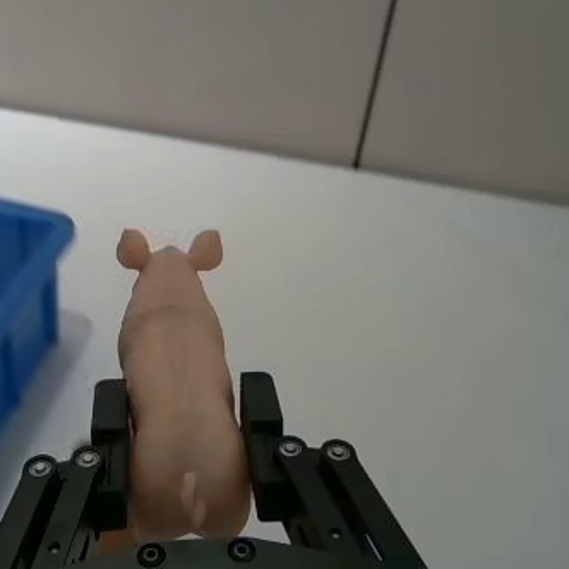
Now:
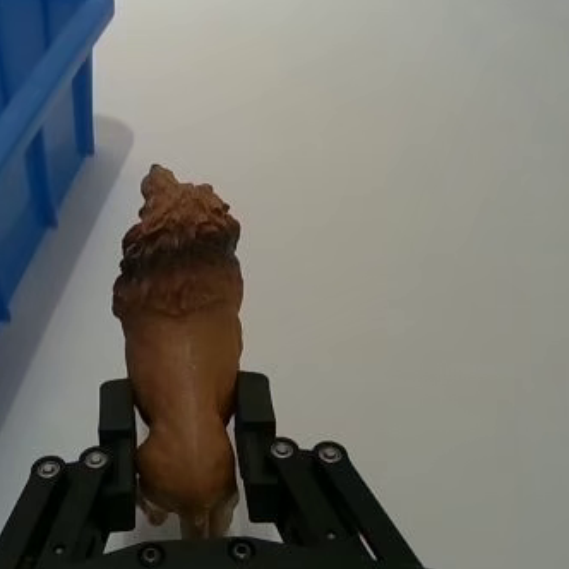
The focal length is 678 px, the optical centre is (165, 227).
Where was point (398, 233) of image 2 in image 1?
[302, 413]
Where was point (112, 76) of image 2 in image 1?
[80, 274]
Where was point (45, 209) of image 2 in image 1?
[10, 391]
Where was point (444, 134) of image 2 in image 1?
[350, 326]
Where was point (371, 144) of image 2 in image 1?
[288, 335]
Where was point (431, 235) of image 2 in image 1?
[329, 415]
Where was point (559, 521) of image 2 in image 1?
out of view
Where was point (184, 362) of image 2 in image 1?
hidden
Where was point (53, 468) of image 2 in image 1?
on the gripper
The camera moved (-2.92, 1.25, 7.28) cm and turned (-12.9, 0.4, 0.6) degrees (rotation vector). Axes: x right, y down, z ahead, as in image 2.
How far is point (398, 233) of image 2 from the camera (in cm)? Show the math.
Same point in image 1: (302, 413)
Lens distortion: small
With the camera's turn undone = (302, 413) rotated by (12.9, -0.4, -0.6) degrees = (294, 254)
Shift in x = 294 - 398 = -104 px
Pixels from centre = 294 - 165 = 129 px
Depth = (focal length * move right - pixels from centre * move ahead) / shift = (678 * (-2.92) - 129 * 7.28) / (-104) = (-1979.76 - 939.12) / (-104) = -2918.88 / (-104) = 28.1 cm
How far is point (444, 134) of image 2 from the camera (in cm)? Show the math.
Same point in image 1: (350, 326)
Lens distortion: small
With the camera's turn undone = (350, 326) rotated by (12.9, -0.4, -0.6) degrees = (344, 171)
Shift in x = 344 - 444 = -100 px
Pixels from centre = 344 - 165 = 179 px
Depth = (focal length * move right - pixels from centre * move ahead) / shift = (678 * (-2.92) - 179 * 7.28) / (-100) = (-1979.76 - 1303.12) / (-100) = -3282.88 / (-100) = 32.8 cm
